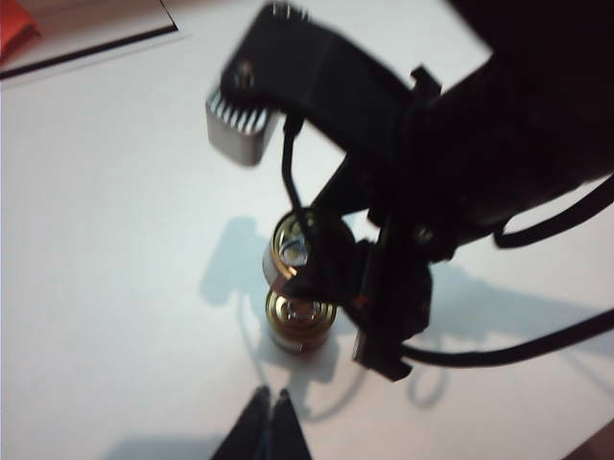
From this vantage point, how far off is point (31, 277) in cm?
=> 36.3 centimetres
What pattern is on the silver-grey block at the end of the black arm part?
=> Parallel ridges.
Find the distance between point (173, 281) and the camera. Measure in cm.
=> 36.9 centimetres
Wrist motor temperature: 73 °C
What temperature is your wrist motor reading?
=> My wrist motor is reading 73 °C.
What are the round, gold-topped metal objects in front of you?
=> They are metal cans with pull tabs on their lids.
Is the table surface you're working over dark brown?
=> No, it's white.
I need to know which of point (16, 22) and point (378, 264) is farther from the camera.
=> point (16, 22)
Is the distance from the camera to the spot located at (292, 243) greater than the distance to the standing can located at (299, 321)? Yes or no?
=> no
